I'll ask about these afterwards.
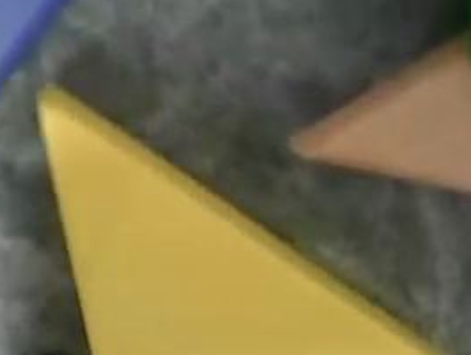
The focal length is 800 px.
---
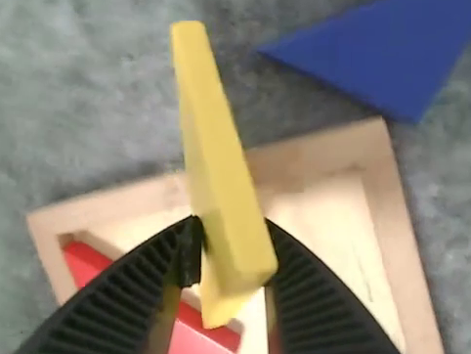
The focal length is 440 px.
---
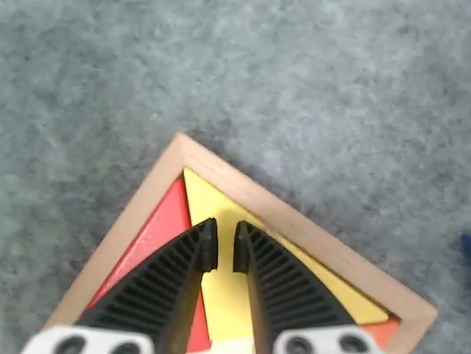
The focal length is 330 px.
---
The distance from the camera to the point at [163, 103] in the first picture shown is 10.1 centimeters.
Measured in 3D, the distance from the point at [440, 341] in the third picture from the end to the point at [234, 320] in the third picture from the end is 3.2 centimeters.
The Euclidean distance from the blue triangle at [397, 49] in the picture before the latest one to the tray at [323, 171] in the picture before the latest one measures 3.8 centimeters.
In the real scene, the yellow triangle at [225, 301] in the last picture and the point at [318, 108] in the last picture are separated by 8.6 centimeters, point to point.
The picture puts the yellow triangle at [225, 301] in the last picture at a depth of 13.1 centimeters.
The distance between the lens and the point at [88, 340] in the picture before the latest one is 8.2 centimeters.
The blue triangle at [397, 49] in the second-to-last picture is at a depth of 11.4 centimeters.
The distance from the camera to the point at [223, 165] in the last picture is 13.1 centimeters.
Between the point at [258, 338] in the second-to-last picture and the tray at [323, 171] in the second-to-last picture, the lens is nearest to the tray at [323, 171] in the second-to-last picture.
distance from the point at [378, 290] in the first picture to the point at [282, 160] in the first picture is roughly 2.4 centimeters
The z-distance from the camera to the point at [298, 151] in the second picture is 12.7 centimeters.
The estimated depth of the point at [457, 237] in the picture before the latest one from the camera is 13.2 centimeters.
